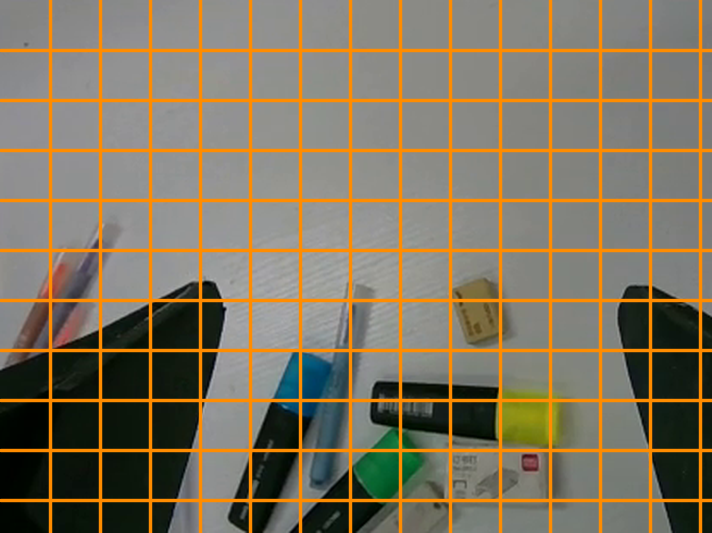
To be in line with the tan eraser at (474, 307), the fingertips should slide 0.03 m right.
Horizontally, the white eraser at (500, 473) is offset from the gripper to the right.
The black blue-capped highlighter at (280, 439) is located 0.27 m from the end effector's fingertips.
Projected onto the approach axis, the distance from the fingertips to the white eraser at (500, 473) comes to 0.04 m.
